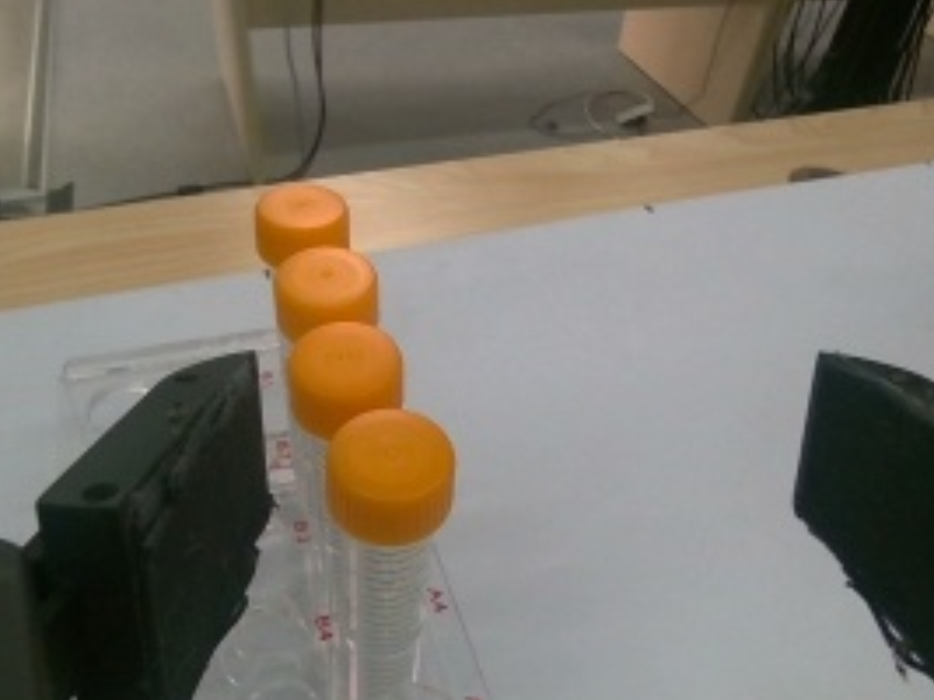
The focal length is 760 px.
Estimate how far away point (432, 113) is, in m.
1.899
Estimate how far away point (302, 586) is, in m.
0.162
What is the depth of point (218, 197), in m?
0.415
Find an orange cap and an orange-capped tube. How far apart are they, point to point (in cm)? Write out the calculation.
Orange cap: pixel (390, 456), depth ≈ 12.0 cm
Orange-capped tube: pixel (327, 274), depth ≈ 15.1 cm
Offset in the image plane ≈ 3.7 cm
Depth offset = 15.1 − 12.0 = 3.1 cm
Straight-line distance = √(offset in the image plane² + depth offset²) = √(3.7² + 3.1²) = 4.8 cm
